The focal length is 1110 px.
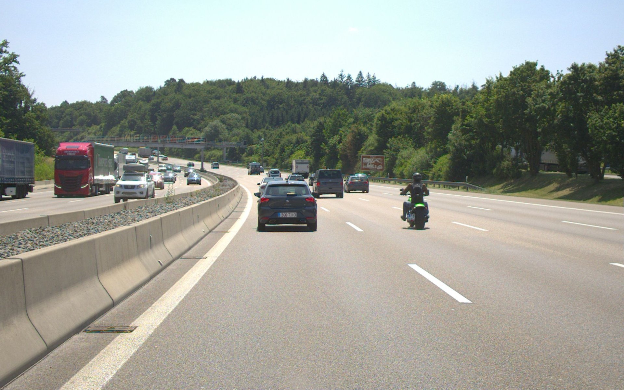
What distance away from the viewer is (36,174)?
7942 cm

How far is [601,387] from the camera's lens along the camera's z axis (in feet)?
26.9

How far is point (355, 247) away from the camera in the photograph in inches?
957

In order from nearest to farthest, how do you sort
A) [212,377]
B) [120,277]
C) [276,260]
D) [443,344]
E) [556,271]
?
[212,377] → [443,344] → [120,277] → [556,271] → [276,260]

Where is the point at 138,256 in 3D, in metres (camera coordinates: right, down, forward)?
(-2.41, 0.92, 15.67)

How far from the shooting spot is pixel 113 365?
9.15 meters

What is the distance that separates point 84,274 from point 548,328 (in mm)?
4869

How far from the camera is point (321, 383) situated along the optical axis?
329 inches

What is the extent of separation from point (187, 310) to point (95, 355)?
3.34 meters

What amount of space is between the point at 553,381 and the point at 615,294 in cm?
657

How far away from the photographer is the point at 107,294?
1245 centimetres

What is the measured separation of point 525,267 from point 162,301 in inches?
296

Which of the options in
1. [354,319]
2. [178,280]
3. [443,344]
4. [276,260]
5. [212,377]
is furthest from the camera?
[276,260]

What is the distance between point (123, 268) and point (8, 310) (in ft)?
18.6

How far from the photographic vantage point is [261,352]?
9874 mm

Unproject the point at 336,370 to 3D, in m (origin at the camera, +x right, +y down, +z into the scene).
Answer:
(0.21, 1.43, 8.93)

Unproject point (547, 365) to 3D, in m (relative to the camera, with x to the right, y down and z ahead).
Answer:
(1.94, 1.42, 9.12)

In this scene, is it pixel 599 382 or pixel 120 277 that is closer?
pixel 599 382

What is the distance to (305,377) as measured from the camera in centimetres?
867

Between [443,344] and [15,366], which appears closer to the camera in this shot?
[15,366]

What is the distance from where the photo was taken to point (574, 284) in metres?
15.9

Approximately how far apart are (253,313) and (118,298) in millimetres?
1610

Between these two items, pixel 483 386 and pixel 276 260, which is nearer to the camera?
pixel 483 386
